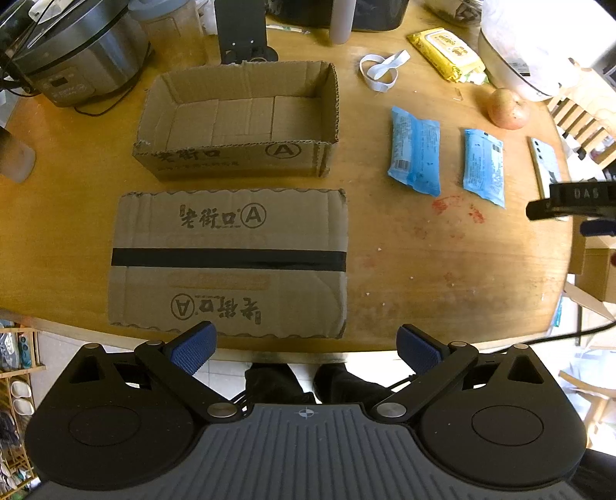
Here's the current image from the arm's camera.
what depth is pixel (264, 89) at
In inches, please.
13.1 in
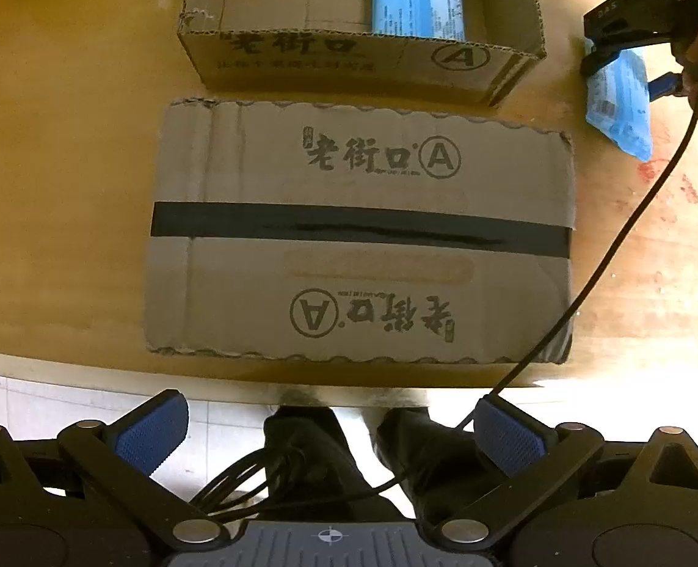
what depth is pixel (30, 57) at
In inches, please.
11.1 in
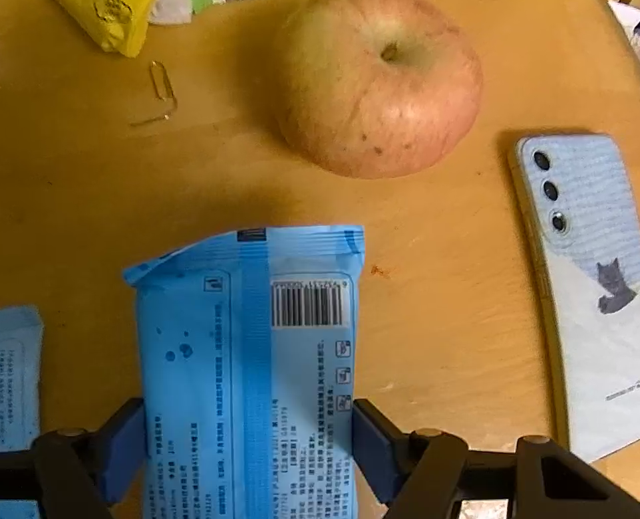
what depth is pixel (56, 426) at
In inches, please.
6.9 in
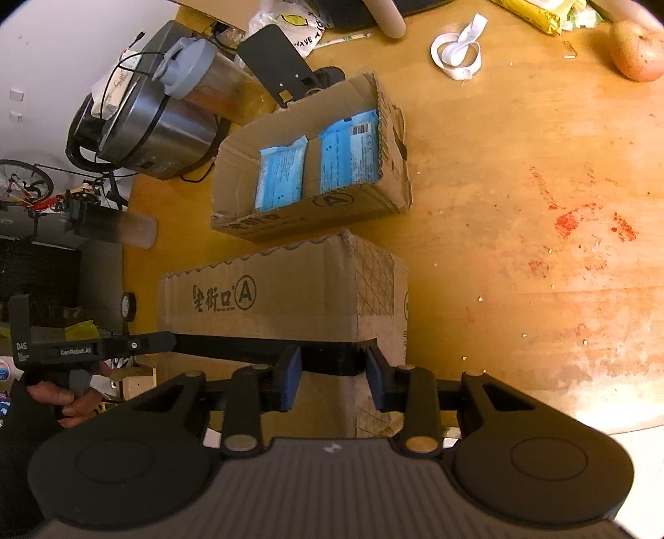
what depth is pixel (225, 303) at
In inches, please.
6.9 in
